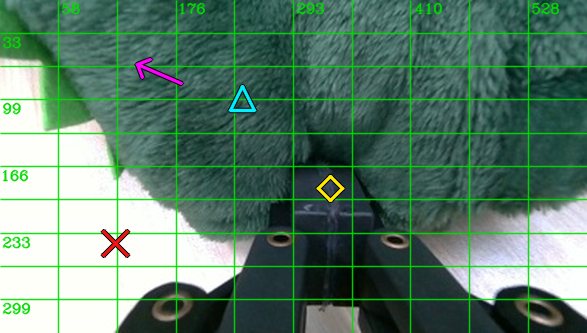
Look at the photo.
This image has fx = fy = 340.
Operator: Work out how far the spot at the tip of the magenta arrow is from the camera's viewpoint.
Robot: 7.9 cm.
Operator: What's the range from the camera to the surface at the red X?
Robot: 11.9 cm.
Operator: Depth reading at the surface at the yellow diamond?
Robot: 8.3 cm.
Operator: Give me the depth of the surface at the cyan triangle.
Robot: 8.7 cm.
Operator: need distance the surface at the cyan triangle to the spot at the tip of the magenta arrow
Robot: 2.7 cm.
